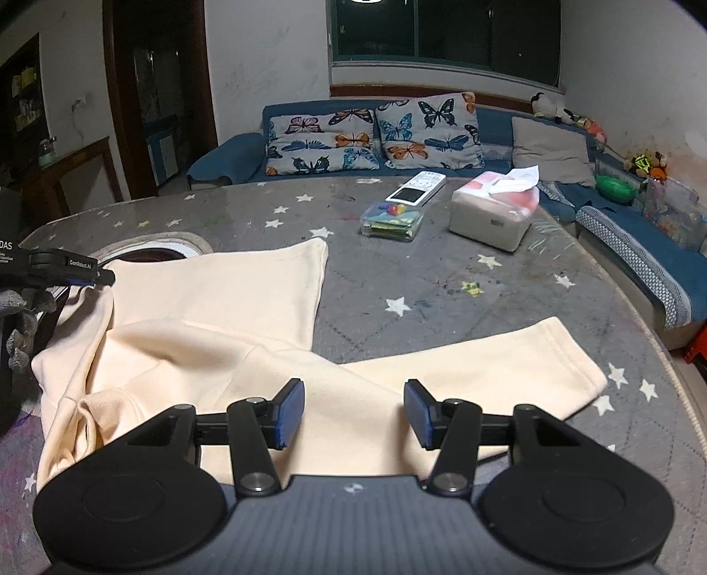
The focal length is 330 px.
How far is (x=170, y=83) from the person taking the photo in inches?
111.88

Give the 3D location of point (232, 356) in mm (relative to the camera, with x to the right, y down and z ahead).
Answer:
(-77, 32, 197)

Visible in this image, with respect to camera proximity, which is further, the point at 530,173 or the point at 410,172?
the point at 410,172

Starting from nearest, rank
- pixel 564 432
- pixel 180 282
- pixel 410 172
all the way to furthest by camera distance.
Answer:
pixel 564 432 < pixel 180 282 < pixel 410 172

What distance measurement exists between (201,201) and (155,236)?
0.124 metres

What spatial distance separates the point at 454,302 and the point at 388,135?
1.732 m

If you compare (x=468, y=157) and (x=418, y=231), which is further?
(x=468, y=157)

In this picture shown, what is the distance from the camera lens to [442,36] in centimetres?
196.8

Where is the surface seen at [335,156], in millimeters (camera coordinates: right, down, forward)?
(-98, -800, 1625)

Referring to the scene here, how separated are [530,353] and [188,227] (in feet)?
1.482

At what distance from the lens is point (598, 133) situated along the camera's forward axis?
1.673 metres

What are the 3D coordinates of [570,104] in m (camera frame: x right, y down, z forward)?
(1.926, -1.795, 2.022)

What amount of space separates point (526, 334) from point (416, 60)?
2791 mm

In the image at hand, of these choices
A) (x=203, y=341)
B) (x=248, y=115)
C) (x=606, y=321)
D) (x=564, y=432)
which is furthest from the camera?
(x=248, y=115)

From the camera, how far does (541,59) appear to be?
6.458ft

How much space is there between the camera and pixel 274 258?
0.322 metres

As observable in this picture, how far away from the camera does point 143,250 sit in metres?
0.389

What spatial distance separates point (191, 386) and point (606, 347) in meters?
0.337

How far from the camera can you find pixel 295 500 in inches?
2.01

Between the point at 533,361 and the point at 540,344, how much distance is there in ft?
0.061

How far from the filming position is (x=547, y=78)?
2074mm

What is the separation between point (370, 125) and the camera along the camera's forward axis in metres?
1.702

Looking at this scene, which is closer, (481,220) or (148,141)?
(481,220)
